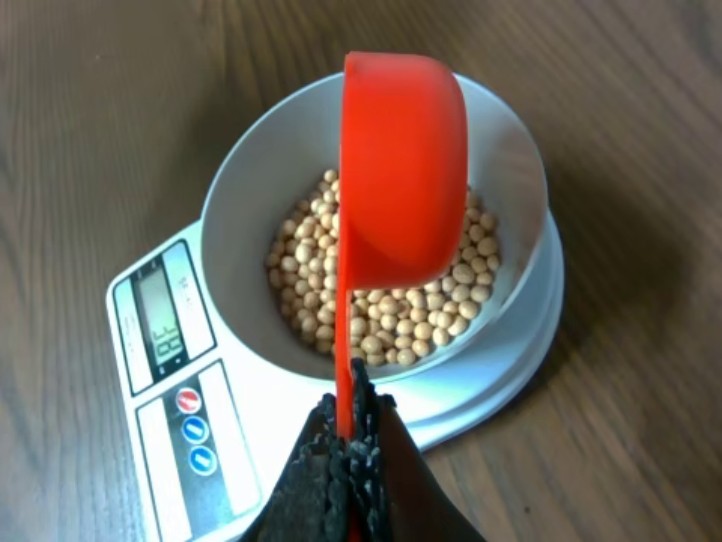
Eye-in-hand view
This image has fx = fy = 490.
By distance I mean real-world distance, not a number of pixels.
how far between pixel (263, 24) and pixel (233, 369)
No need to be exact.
25 cm

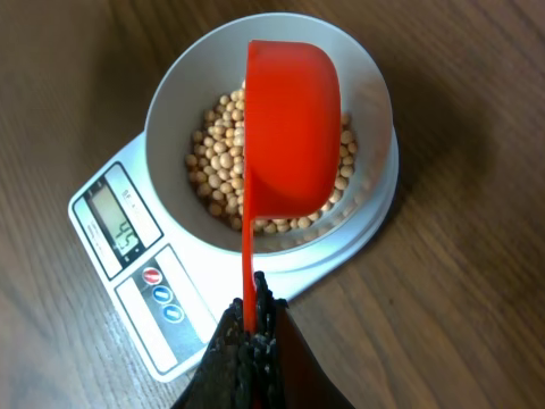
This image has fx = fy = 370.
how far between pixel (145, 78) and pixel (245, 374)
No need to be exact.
28 cm

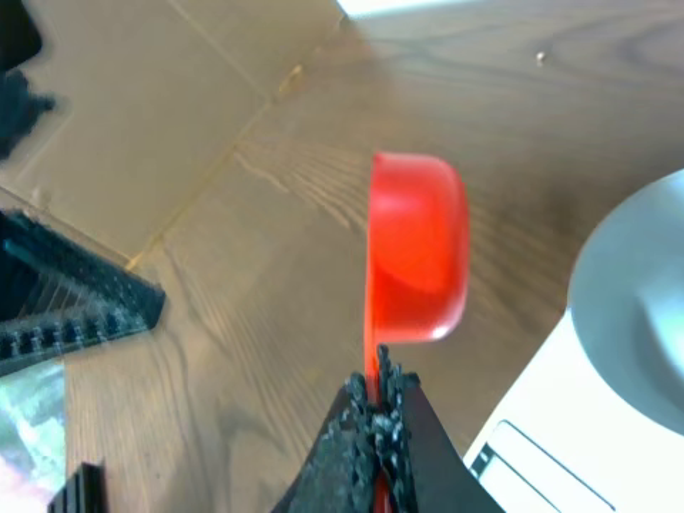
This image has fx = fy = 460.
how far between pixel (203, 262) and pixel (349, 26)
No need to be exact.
49 cm

